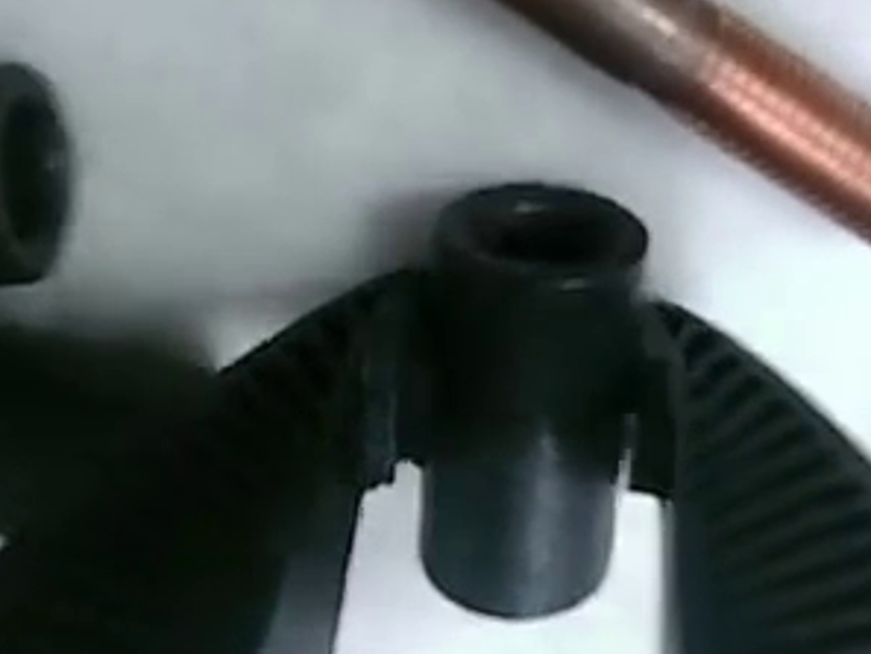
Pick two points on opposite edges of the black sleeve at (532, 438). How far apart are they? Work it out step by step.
True span ≈ 4.1 cm
Edge pixels: (532, 186), (532, 617)
Span in the image = 617 - 186 = 431 px
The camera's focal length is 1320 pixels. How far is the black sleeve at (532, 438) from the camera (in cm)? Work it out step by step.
Depth = focal length * true span / span in the image = 1320 * 4.1 / 431 = 12.6 cm
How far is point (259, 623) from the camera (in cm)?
8.6
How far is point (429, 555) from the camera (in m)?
0.128
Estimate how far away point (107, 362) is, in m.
0.134
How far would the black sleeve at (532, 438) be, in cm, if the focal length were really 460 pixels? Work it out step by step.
Depth = focal length * true span / span in the image = 460 * 4.1 / 431 = 4.4 cm
